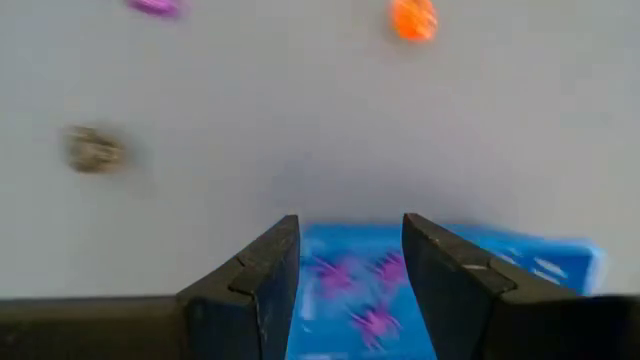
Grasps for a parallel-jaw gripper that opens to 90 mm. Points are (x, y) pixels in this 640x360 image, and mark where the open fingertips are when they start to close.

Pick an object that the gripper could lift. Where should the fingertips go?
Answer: [[85, 112], [114, 191]]

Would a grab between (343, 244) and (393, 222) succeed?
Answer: No

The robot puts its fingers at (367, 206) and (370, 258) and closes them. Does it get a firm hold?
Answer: Yes

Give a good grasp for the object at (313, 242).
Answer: [[351, 189], [357, 279]]

